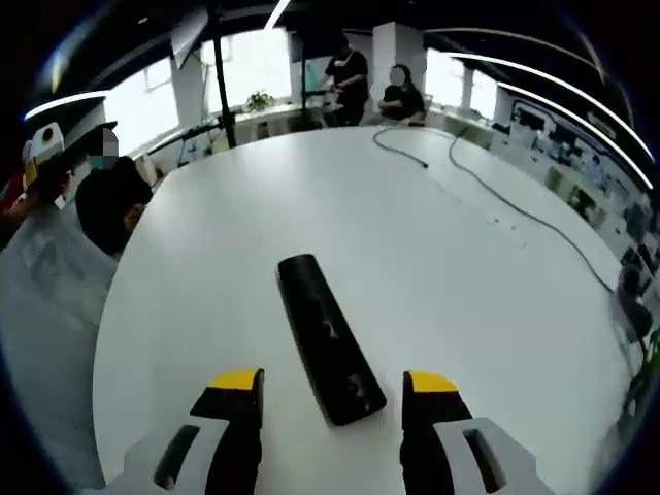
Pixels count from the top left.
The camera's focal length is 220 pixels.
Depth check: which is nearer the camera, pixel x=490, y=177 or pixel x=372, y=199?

pixel x=372, y=199

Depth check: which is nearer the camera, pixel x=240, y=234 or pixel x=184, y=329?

pixel x=184, y=329

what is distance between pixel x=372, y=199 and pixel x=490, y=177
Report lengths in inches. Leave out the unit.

14.9

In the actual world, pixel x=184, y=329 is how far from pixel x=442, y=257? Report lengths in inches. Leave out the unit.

10.9

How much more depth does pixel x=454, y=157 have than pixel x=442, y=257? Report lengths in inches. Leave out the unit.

10.8

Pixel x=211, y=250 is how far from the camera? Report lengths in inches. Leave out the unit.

9.6

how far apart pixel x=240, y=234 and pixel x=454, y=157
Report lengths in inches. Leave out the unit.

23.2

